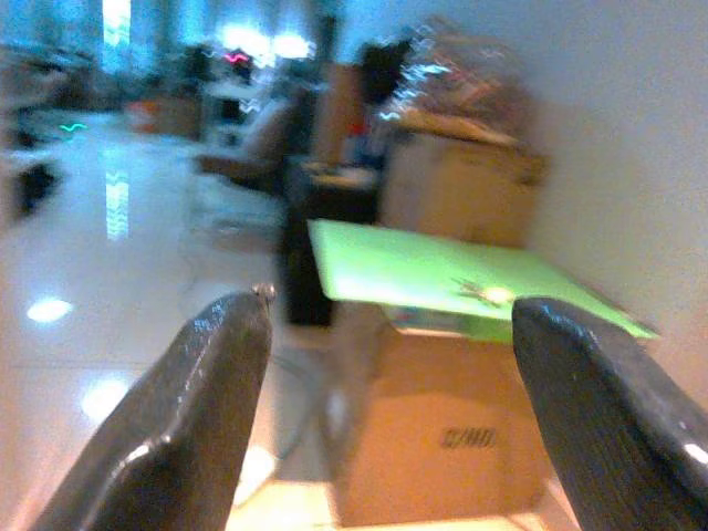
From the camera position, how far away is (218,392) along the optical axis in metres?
0.069

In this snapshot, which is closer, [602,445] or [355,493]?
[602,445]

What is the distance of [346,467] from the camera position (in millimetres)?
946

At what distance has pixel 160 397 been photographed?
6.3cm

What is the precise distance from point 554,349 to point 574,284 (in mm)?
1077

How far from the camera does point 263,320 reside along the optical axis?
0.094 metres

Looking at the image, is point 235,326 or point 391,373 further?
point 391,373

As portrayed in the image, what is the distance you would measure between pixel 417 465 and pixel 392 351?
0.975 feet

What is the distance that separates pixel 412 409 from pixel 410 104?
2.787 ft

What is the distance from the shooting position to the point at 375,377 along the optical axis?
0.852m

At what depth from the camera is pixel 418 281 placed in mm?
893

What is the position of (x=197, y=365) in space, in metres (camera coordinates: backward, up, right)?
(-0.069, -0.015, -0.024)

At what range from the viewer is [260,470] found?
1.023 meters

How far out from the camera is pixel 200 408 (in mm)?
64

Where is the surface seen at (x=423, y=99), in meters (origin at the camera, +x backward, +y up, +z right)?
(-1.254, 0.469, 0.186)

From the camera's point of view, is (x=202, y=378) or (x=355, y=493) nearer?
(x=202, y=378)

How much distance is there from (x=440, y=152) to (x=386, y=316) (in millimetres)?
501

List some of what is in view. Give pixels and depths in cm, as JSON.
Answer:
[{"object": "keys", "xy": [482, 293], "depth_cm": 86.6}]
